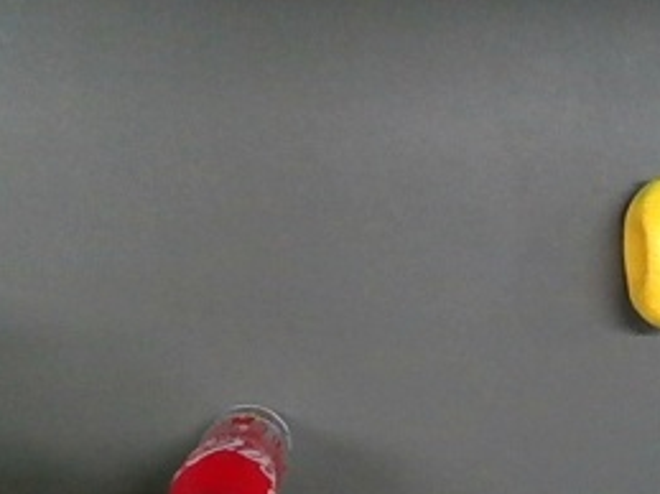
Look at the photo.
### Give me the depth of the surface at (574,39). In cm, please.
Approximately 58.1 cm

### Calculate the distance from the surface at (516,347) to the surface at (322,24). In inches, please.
Approximately 8.9 in

